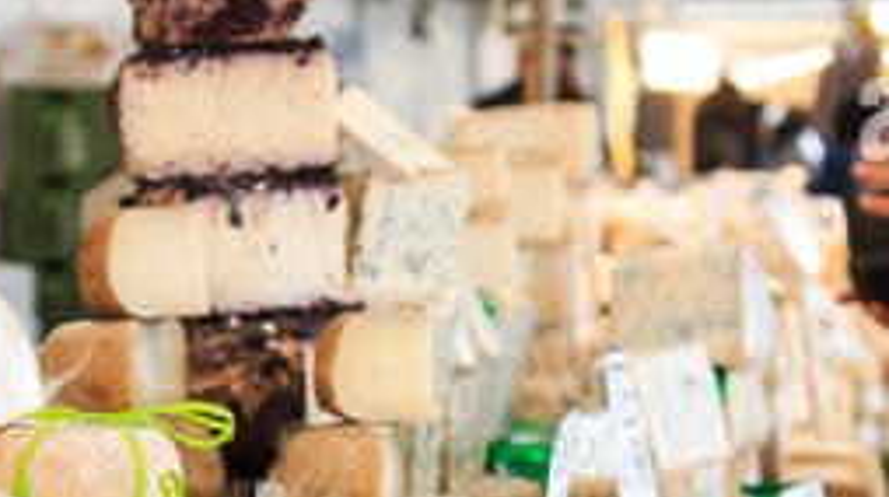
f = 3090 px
The distance between the camera and the price tag near 635,470 comes out to 1.92m.
From the viewpoint of this photo, the stacked cheese tower near 218,197 is 1.84m away.
The z-distance from the camera to the pale yellow cheese near 376,365 is 1.84m.
Point 386,344 and the stacked cheese tower near 218,197 sit about 0.13m from each other.
Measured from the camera, point 176,264 is 1.85m away.
